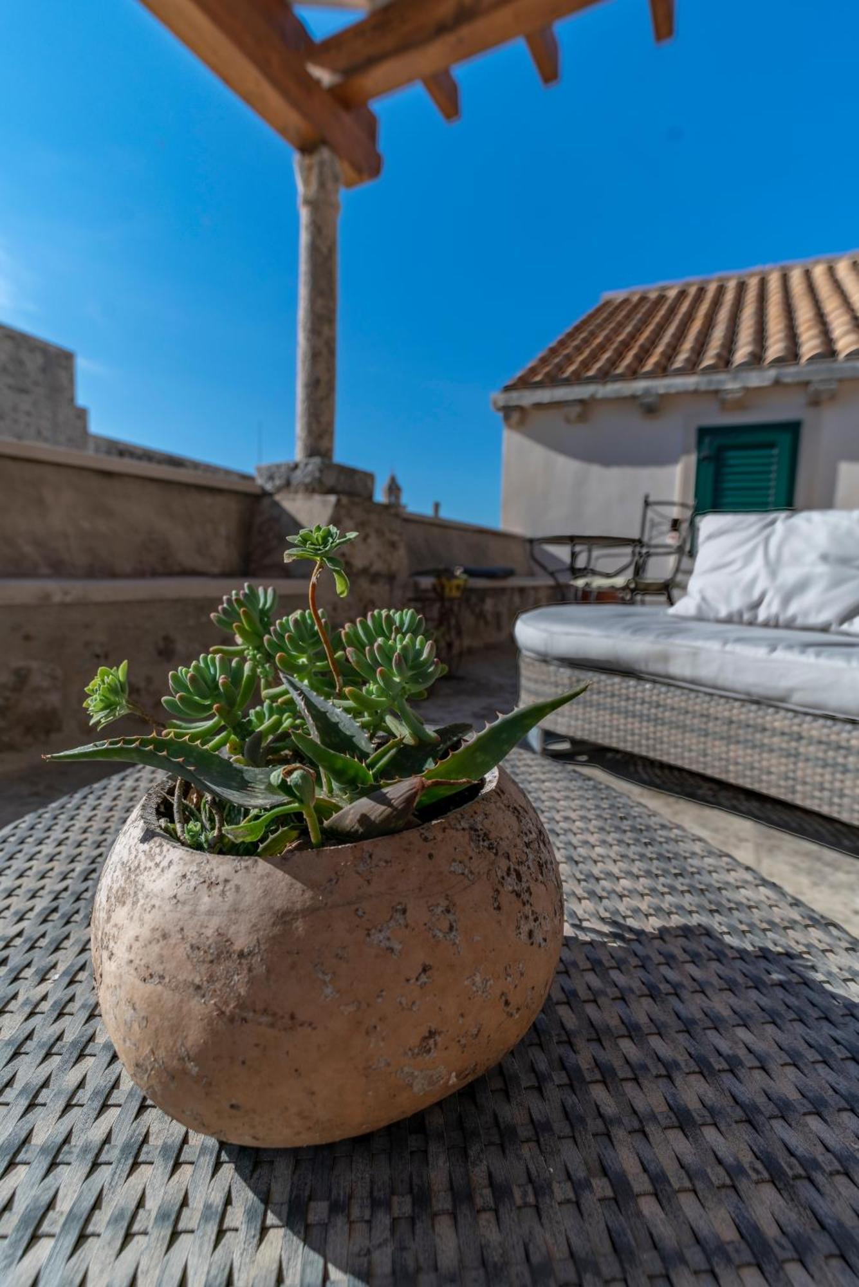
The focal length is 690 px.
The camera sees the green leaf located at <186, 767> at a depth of 295 mm.
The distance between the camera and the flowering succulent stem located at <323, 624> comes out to 378 mm.
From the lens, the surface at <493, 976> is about 288 mm away.
